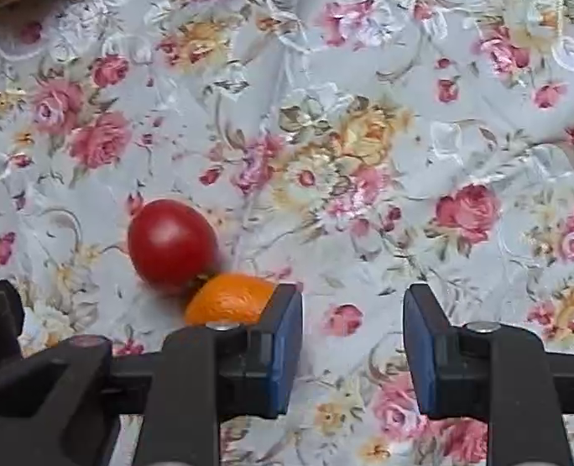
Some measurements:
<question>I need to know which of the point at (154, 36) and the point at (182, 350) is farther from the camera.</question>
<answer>the point at (154, 36)</answer>
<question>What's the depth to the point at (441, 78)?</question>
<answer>approximately 24.2 centimeters</answer>
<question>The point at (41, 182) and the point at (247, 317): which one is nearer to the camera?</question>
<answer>the point at (247, 317)</answer>
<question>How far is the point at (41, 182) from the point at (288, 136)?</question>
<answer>approximately 11.1 centimeters</answer>
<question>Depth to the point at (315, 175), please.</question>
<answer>approximately 24.4 centimeters</answer>
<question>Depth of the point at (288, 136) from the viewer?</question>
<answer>approximately 24.7 centimeters</answer>
